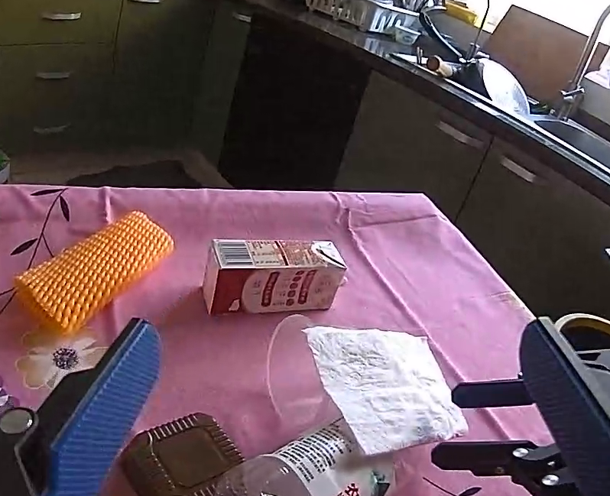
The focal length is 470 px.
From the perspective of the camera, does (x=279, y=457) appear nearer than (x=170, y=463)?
Yes

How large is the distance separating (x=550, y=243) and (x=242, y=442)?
0.84 meters

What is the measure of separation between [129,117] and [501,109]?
1.42m

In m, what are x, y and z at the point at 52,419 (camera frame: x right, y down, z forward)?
(-0.050, 0.035, 0.078)

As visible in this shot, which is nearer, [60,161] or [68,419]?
[68,419]

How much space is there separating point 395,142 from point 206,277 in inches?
35.26

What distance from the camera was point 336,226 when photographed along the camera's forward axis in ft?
1.73

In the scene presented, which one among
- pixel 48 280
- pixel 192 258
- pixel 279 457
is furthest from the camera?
pixel 192 258

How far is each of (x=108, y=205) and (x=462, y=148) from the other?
83.9 centimetres

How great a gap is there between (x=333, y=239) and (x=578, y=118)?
3.769ft

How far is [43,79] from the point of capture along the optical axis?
4.734 feet

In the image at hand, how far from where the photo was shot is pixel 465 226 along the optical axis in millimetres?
1068

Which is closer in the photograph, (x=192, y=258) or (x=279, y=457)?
(x=279, y=457)

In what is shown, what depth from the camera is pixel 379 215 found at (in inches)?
22.10

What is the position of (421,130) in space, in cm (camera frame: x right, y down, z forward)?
(28.4, -28.6, 110.0)

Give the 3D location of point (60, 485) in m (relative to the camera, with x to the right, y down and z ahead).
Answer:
(-0.044, 0.044, 0.069)

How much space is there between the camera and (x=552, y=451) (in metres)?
0.20

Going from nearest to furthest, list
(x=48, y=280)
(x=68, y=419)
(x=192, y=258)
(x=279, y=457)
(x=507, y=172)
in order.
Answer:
(x=68, y=419)
(x=279, y=457)
(x=48, y=280)
(x=192, y=258)
(x=507, y=172)

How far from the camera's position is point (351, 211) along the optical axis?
21.57 inches

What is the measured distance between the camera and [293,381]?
1.144 feet

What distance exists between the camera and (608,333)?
1.975 ft

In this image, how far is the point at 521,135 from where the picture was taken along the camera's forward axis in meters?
0.90

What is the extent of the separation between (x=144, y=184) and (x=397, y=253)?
4.945 feet
